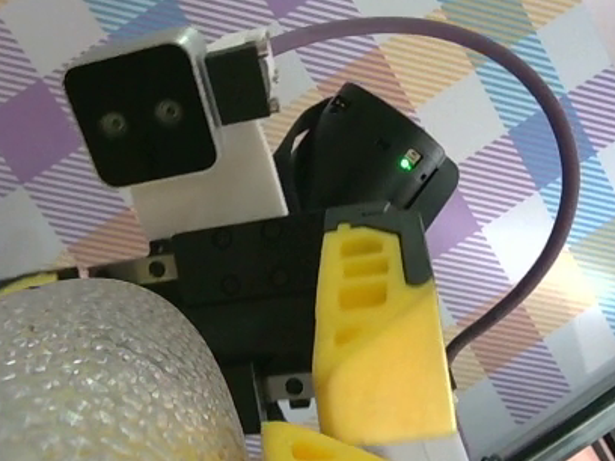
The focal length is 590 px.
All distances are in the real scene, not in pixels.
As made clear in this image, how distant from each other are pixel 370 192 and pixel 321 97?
48.6 cm

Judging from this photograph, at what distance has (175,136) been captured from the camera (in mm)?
177

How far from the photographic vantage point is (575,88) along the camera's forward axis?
777 mm

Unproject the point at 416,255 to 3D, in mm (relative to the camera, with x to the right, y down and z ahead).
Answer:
(25, 6, 144)

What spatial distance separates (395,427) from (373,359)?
13 millimetres

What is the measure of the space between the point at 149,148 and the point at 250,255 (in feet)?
0.150

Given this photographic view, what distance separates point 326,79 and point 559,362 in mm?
490

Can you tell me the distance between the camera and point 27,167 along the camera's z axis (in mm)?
646

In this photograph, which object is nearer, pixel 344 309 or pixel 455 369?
pixel 344 309

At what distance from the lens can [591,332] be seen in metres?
0.835

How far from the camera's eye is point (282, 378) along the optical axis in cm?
19.2

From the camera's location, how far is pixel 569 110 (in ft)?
2.560

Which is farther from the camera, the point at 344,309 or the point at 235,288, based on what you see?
the point at 235,288

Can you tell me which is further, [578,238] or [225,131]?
[578,238]

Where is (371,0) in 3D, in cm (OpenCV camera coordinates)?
(7.4, -27.1, 70.9)

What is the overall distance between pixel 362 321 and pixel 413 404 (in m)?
0.019

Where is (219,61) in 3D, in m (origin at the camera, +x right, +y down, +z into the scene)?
(-0.026, -0.049, 0.171)

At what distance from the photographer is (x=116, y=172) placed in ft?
0.598

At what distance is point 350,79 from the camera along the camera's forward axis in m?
0.716

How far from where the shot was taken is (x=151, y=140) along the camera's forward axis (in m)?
0.178

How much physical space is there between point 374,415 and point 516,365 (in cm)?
76.6

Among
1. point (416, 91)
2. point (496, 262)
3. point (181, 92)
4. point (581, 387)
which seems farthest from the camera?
point (581, 387)

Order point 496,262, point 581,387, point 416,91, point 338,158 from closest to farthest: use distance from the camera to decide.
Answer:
point 338,158
point 416,91
point 496,262
point 581,387
